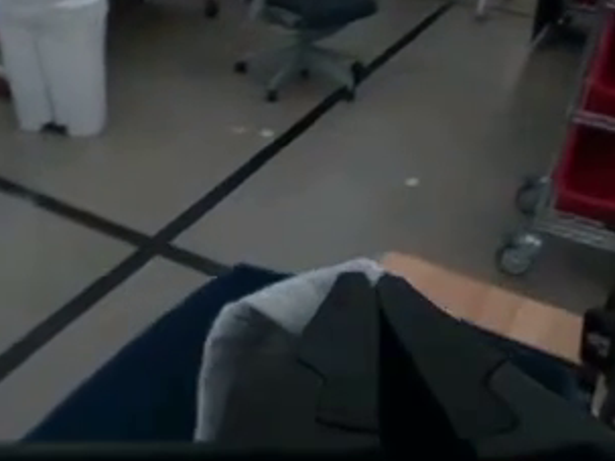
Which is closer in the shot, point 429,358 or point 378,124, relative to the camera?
point 429,358

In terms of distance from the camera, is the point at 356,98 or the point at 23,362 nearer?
the point at 23,362

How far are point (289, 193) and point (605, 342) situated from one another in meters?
1.940

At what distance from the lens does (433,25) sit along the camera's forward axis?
4181mm

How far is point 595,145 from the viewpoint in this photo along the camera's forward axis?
1.977 m

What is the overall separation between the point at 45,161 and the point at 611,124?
2.001 m

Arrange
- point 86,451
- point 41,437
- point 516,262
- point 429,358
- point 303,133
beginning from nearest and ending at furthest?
point 86,451, point 429,358, point 41,437, point 516,262, point 303,133

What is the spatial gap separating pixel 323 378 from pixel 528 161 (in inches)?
113.22

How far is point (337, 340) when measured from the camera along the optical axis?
8.0 centimetres

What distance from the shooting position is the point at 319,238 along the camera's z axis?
88.38 inches

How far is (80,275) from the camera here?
2.034 metres

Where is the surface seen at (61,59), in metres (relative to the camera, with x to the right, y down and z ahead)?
(-0.953, -0.664, 2.532)

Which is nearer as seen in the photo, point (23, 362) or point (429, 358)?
point (429, 358)

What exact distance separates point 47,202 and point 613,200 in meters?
1.857

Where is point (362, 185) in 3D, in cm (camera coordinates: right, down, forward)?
(21.4, -17.5, 253.9)

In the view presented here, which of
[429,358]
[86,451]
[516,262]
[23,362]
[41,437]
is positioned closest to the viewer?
[86,451]

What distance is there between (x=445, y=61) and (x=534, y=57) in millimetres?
595

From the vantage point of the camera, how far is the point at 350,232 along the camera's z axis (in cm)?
228.8

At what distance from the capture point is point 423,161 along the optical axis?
2712mm

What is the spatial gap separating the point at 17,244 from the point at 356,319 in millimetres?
2245

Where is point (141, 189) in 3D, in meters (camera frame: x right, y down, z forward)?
(-0.610, -0.151, 2.424)

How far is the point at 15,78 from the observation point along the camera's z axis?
2.574 m

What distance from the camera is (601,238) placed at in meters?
1.916
